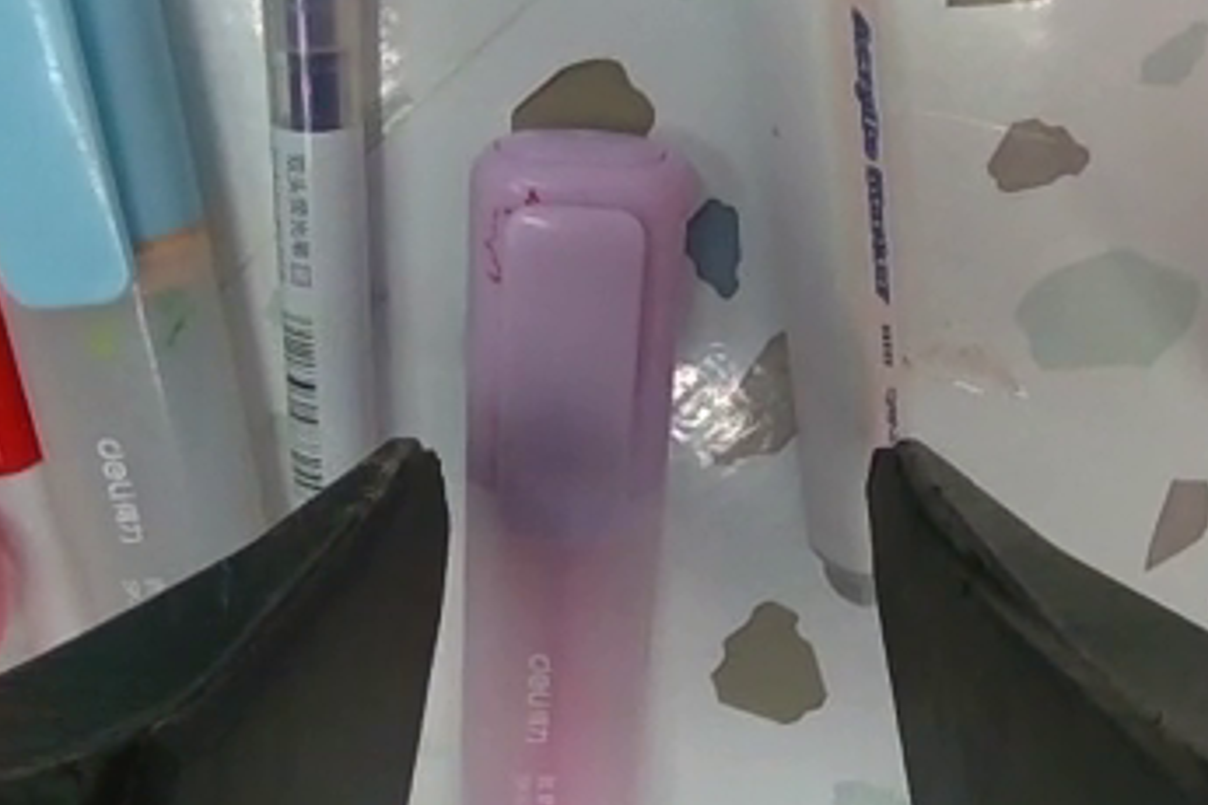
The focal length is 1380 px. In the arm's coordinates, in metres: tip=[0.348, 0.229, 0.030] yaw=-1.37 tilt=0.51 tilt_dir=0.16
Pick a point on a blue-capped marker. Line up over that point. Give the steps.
Blue-capped marker: at (61, 138)
Where the gripper would land: (652, 444)
Offset right in the picture ≈ -0.058 m
Offset up in the picture ≈ 0.035 m
Picture right, in the arm's axes = (cos(yaw), sin(yaw)) = (cos(-1.37), sin(-1.37)) = (0.199, -0.980)
Picture up, in the arm's axes = (-sin(yaw), cos(yaw)) = (0.980, 0.199)
Move = offset right × picture right + offset up × picture up = -0.058 × (0.199, -0.980) + 0.035 × (0.980, 0.199) = (0.023, 0.064) m
New position = tip + move = (0.348, 0.229) + (0.023, 0.064) = (0.371, 0.293) m
Length of the move = √(0.023² + 0.064²) = 0.068 m
Lined up already (within 0.02 m)? 0.068 ≥ 0.02, so no
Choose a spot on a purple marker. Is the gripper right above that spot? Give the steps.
Purple marker: at (558, 596)
Where the gripper would land: (652, 444)
Offset right in the picture ≈ -0.010 m
Offset up in the picture ≈ -0.021 m
Picture right, in the arm's axes = (cos(yaw), sin(yaw)) = (cos(-1.37), sin(-1.37)) = (0.199, -0.980)
Picture up, in the arm's axes = (-sin(yaw), cos(yaw)) = (0.980, 0.199)
Move = offset right × picture right + offset up × picture up = -0.010 × (0.199, -0.980) + (-0.021) × (0.980, 0.199) = (-0.023, 0.006) m
New position = tip + move = (0.348, 0.229) + (-0.023, 0.006) = (0.325, 0.235) m
Length of the move = √((-0.023)² + 0.006²) = 0.024 m
Lined up (within 0.02 m)? 0.024 ≥ 0.02, so no
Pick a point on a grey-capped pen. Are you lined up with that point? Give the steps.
Grey-capped pen: at (796, 33)
Where the gripper would land: (652, 444)
Offset right in the picture ≈ 0.015 m
Offset up in the picture ≈ 0.044 m
Picture right, in the arm's axes = (cos(yaw), sin(yaw)) = (cos(-1.37), sin(-1.37)) = (0.199, -0.980)
Picture up, in the arm's axes = (-sin(yaw), cos(yaw)) = (0.980, 0.199)
Move = offset right × picture right + offset up × picture up = 0.015 × (0.199, -0.980) + 0.044 × (0.980, 0.199) = (0.046, -0.006) m
New position = tip + move = (0.348, 0.229) + (0.046, -0.006) = (0.394, 0.223) m
Length of the move = √(0.046² + (-0.006)²) = 0.046 m
Lined up (within 0.02 m)? 0.046 ≥ 0.02, so no
